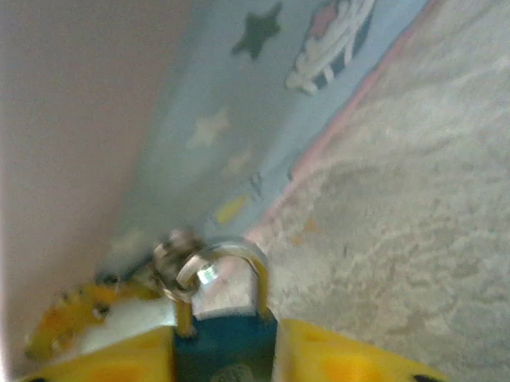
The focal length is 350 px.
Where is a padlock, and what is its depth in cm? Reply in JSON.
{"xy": [223, 351], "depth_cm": 8.1}
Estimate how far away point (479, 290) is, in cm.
7.3
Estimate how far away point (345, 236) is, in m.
0.091
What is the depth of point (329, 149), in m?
0.087
